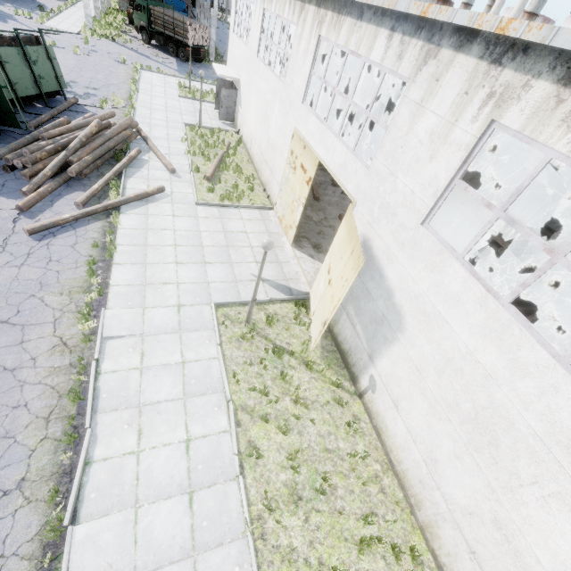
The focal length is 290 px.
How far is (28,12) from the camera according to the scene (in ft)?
94.5

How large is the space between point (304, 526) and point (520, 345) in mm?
5495

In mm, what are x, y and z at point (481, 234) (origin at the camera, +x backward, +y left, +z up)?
(-5008, -3435, 900)

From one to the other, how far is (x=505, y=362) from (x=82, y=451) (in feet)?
26.7

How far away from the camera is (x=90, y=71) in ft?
72.8

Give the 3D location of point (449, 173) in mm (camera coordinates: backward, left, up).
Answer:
(-5465, -3134, 2143)

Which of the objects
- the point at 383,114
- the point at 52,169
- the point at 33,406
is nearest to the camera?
the point at 33,406

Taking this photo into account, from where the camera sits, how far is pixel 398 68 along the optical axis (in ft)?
21.4

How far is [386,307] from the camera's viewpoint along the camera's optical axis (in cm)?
719

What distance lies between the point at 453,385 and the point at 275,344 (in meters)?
4.96

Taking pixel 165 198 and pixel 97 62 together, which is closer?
pixel 165 198

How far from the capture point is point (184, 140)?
17391mm

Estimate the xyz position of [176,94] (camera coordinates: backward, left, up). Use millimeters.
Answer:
(-23594, 9032, 15815)

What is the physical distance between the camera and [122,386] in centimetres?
702

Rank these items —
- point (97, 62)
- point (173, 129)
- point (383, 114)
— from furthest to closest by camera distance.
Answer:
point (383, 114) > point (97, 62) > point (173, 129)

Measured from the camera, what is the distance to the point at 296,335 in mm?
9445

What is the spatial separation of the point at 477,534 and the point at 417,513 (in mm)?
1525

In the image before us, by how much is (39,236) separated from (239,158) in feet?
38.6

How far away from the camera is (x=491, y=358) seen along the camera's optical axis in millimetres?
4875

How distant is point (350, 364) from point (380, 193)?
503 centimetres

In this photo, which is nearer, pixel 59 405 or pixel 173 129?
pixel 59 405

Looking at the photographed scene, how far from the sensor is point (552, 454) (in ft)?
13.5

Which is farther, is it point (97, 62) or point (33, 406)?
point (97, 62)
